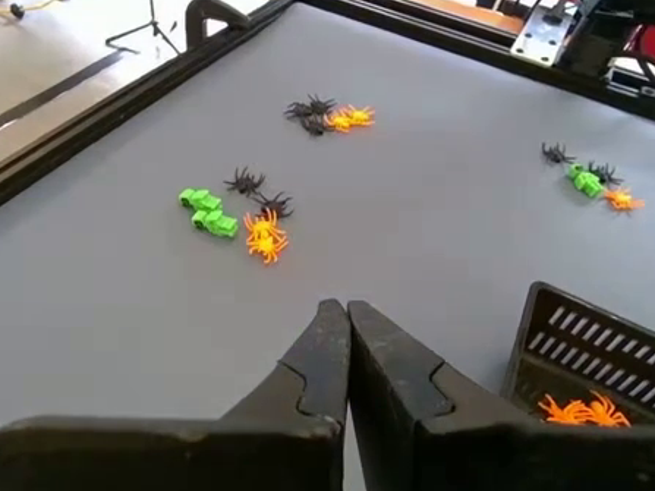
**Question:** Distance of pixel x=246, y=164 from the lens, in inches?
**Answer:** 16.1 inches

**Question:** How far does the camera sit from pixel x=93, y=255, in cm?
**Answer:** 31.8 centimetres

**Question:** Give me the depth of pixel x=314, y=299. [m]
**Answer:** 0.327 metres

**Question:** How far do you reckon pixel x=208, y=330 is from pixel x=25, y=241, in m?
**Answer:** 0.151 metres

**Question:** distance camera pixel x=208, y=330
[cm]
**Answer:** 29.7 centimetres

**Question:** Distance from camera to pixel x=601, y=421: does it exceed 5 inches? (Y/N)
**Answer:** Y

